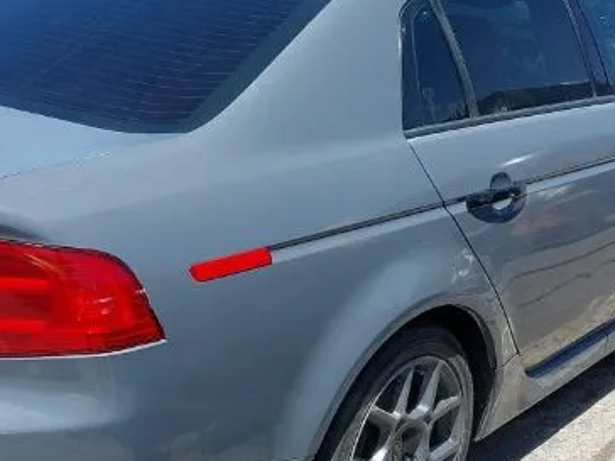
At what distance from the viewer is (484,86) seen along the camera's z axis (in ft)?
11.0

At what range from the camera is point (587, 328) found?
3907 millimetres

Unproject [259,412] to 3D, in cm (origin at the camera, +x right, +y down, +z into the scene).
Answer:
(-10, 39, 257)

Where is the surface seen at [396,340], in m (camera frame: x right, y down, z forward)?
(0.22, 0.27, 2.97)

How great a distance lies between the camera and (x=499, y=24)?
3503mm

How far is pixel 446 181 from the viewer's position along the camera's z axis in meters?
3.05

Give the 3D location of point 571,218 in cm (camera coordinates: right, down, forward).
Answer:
(76, -3, 354)

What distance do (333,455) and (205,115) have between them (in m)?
0.84

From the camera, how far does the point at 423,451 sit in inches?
125

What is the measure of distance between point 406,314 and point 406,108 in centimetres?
53

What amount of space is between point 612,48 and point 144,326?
2.21 metres

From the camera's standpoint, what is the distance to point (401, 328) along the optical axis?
2.94m

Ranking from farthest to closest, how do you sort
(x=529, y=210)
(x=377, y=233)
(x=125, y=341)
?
(x=529, y=210)
(x=377, y=233)
(x=125, y=341)

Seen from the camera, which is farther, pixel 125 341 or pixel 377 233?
pixel 377 233

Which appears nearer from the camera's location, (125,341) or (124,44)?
(125,341)

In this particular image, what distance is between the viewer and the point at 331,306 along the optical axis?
2700mm

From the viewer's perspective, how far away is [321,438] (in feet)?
8.97

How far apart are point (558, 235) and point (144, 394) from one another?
156cm

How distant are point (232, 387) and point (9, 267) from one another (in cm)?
52

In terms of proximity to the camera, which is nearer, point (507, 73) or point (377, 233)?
point (377, 233)

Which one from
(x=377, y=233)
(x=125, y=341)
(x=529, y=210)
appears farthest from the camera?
(x=529, y=210)

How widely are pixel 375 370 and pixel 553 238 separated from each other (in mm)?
838

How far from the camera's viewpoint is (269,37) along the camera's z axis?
115 inches
